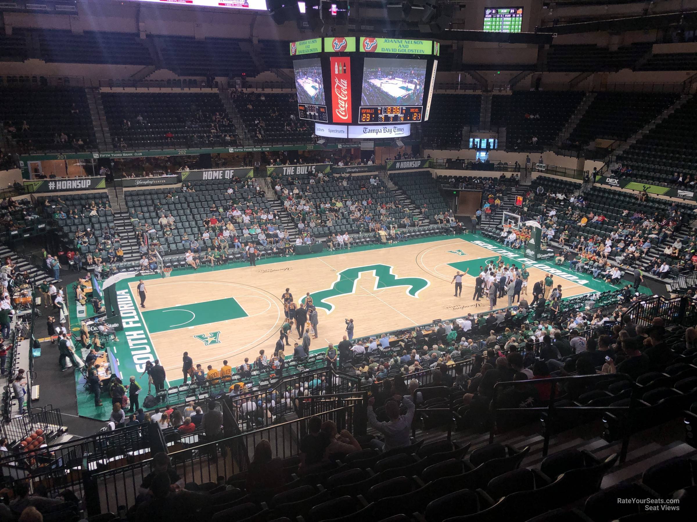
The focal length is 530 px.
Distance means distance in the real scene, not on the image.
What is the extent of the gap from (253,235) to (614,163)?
22529 millimetres

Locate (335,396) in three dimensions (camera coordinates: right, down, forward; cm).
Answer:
(-22, 222, 870)

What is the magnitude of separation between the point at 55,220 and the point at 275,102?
18491 mm

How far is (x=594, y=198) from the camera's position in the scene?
32.1 metres

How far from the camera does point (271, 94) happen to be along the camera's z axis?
1565 inches

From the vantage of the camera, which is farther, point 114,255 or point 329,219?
point 329,219

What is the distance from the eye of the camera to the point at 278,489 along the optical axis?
592 cm

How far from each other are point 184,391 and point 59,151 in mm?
21207

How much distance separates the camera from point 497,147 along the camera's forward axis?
4006 centimetres

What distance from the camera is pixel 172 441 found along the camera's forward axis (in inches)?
428

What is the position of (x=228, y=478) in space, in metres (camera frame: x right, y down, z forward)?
(-1.65, 2.99, 7.30)

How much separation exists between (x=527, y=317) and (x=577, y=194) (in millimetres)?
16760

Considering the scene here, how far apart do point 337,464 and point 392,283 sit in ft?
62.2

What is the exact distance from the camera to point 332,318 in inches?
839

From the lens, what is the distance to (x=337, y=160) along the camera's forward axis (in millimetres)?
40125

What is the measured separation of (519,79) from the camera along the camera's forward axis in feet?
140

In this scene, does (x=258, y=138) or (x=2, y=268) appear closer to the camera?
(x=2, y=268)

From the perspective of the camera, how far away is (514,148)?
128 ft

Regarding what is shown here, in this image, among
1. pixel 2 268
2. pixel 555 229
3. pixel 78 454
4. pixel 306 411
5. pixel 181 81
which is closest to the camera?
pixel 306 411

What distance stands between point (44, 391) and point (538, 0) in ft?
128

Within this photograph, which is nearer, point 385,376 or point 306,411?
point 306,411

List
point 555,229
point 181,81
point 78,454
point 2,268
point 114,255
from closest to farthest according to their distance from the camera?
1. point 78,454
2. point 2,268
3. point 114,255
4. point 555,229
5. point 181,81

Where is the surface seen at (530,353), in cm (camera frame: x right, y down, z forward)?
(362, 185, 1059)
